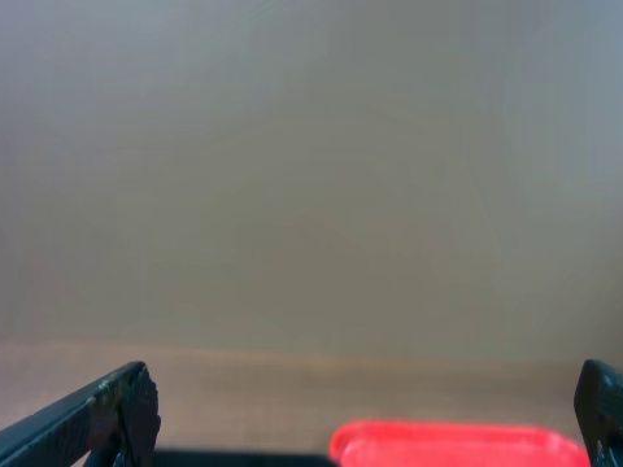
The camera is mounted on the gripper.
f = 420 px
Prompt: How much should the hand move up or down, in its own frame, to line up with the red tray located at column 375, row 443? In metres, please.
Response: Down 0.34 metres

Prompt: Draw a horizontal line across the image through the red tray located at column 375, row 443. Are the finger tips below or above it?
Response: Above

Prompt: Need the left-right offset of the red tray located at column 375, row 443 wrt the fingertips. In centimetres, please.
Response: Right 1 centimetre

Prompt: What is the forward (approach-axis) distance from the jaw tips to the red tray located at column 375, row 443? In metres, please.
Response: 0.24 metres

